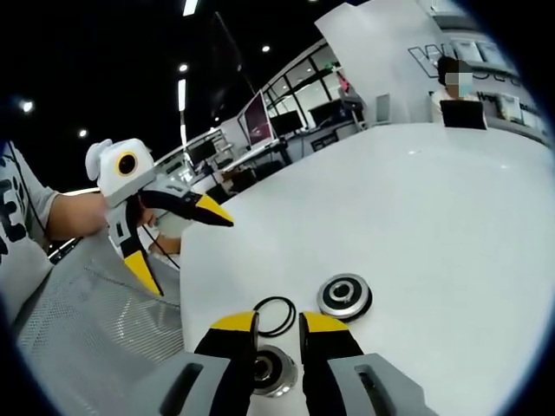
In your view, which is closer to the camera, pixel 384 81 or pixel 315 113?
pixel 384 81

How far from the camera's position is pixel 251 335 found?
80 millimetres

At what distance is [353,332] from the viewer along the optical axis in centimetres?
11.3

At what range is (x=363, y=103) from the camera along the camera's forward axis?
1801mm

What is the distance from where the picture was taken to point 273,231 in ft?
0.99

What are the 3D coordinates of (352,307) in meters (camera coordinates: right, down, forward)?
(0.053, 0.062, 0.115)

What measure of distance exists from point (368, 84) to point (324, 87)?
1.40 m

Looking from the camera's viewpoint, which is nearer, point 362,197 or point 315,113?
point 362,197

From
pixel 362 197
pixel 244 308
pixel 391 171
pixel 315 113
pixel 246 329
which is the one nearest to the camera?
pixel 246 329

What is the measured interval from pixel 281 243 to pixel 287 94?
4246 millimetres

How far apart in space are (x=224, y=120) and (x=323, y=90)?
284.8 cm

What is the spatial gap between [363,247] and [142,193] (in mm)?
271

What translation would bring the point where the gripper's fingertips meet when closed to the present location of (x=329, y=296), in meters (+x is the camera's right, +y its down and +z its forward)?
(0.035, -0.002, 0.006)

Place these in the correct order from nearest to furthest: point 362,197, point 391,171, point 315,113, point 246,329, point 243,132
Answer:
1. point 246,329
2. point 362,197
3. point 391,171
4. point 315,113
5. point 243,132

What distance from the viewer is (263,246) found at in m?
0.27

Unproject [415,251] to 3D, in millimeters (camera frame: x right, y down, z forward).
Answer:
(137, 31, 146)

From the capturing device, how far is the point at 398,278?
133 mm

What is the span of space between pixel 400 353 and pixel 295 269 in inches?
5.63

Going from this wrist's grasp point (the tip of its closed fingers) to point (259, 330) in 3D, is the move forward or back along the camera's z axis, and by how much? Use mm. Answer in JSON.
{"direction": "forward", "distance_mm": 22}

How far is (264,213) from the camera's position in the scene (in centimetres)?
38.8

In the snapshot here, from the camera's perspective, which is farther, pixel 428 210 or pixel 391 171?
pixel 391 171

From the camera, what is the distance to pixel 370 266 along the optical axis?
6.31 inches

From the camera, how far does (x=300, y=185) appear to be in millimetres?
456

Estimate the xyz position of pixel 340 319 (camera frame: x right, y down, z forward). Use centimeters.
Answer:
(4.6, 7.5, 12.0)

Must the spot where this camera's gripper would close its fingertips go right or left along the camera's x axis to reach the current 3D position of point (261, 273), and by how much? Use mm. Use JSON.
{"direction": "left", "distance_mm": 26}

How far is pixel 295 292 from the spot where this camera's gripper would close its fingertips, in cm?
5.2

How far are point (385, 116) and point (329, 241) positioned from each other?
84.86 inches
